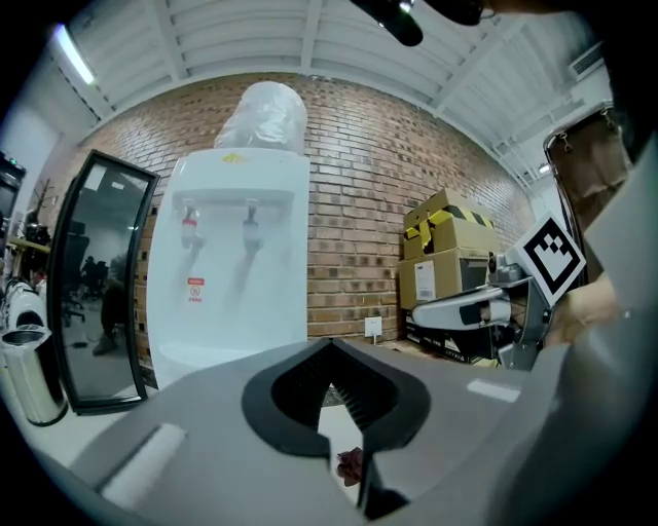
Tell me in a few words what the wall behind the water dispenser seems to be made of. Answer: Brown bricks
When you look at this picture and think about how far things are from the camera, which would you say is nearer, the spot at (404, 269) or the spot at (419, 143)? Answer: The spot at (404, 269)
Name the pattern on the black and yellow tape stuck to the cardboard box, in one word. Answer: Stripes
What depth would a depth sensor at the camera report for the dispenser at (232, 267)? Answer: Roughly 25 cm
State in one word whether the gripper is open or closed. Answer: Open
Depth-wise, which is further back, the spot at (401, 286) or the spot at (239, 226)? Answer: The spot at (401, 286)
